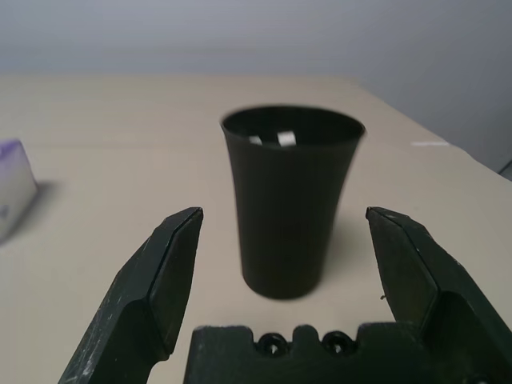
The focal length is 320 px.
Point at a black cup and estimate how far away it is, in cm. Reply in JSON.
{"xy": [290, 199], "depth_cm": 17.5}
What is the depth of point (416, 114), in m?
1.226
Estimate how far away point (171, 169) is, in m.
0.395
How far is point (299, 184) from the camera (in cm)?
16.7
